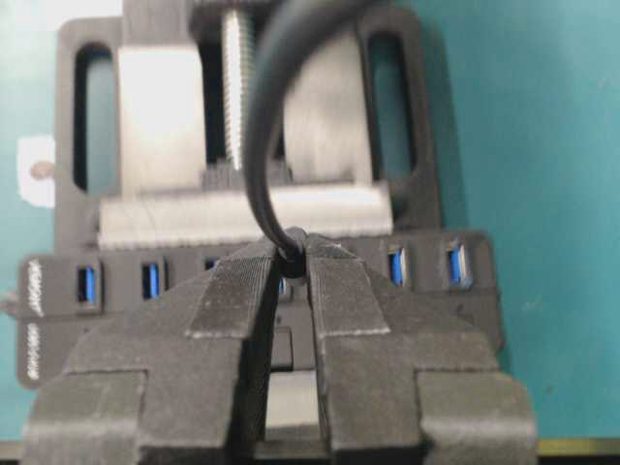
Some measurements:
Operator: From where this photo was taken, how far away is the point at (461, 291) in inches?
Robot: about 8.5 in
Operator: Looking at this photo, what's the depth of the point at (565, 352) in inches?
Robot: about 10.6 in
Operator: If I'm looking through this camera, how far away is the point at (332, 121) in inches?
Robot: about 9.9 in
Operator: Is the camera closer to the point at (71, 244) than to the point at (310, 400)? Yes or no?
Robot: no
